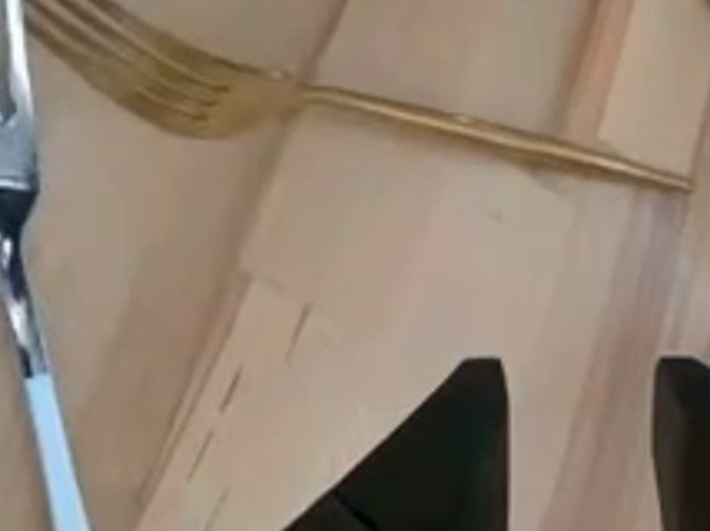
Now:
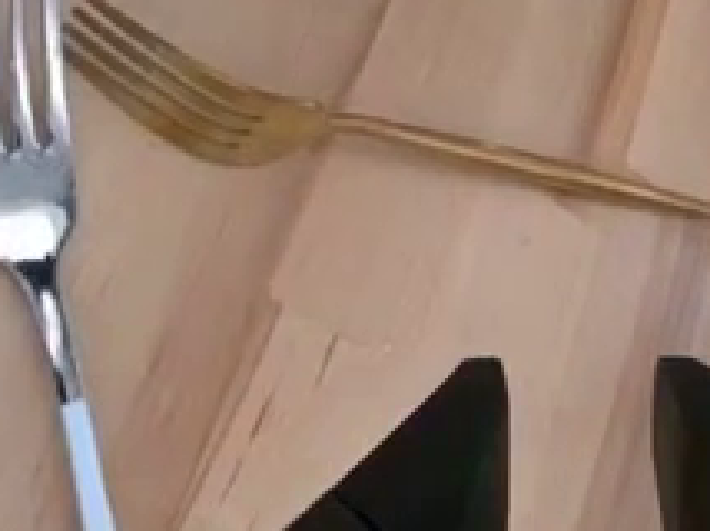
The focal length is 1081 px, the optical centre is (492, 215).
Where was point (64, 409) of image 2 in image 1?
[29, 384]
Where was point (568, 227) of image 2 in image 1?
[541, 200]
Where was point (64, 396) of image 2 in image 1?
[29, 371]
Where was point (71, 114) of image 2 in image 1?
[33, 84]
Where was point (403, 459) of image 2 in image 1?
on the gripper
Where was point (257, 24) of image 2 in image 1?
out of view
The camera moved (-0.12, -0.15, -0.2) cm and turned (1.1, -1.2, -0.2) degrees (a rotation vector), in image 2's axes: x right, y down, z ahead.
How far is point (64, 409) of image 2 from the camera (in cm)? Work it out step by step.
Match in image 1: (29, 384)
Lens distortion: small
Corrected for the turn = (29, 384) rotated by (-1.1, 1.2, 0.2) degrees = (54, 402)
Parallax in x = 54 - 64 = -10 px
Pixels from centre = 54 - 492 = -438 px
Depth = (focal length * move right - pixels from centre * move ahead) / parallax = (1081 * (-0.12) - (-438) * (-0.2)) / (-10) = (-129.72 - 87.6) / (-10) = -217.32 / (-10) = 21.7 cm
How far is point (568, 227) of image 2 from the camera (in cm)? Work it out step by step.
Match in image 1: (541, 200)
Lens distortion: small
Corrected for the turn = (541, 200) rotated by (-1.1, 1.2, 0.2) degrees = (564, 221)
Parallax in y = 221 - 227 = -6 px, too small to triangulate
Depth ~ 31.7 cm
